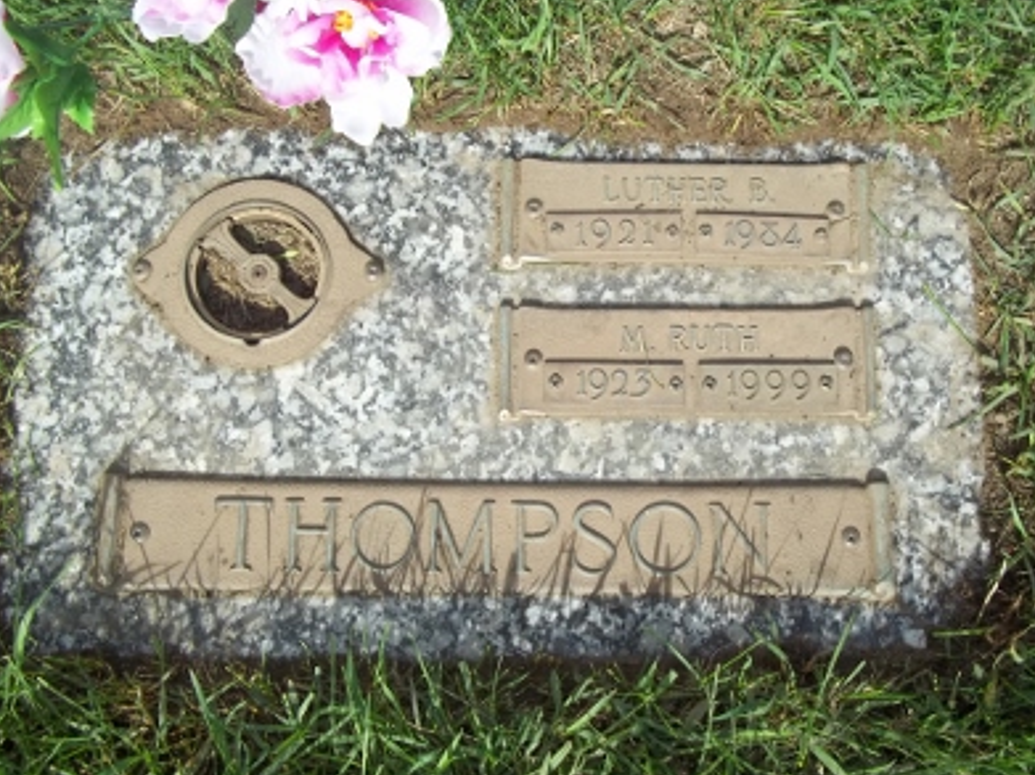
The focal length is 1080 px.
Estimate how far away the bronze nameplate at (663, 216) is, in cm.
80.0
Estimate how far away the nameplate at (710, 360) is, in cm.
77.9
